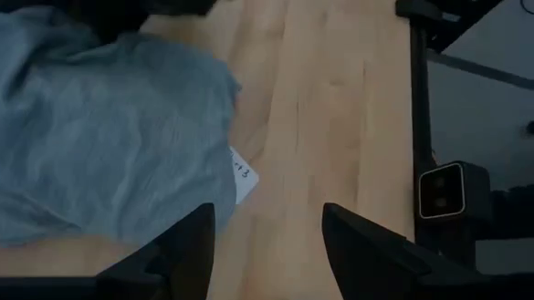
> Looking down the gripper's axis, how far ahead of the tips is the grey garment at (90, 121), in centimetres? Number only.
11.3
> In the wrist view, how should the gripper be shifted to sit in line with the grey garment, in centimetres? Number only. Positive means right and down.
[-12.1, -1.4]
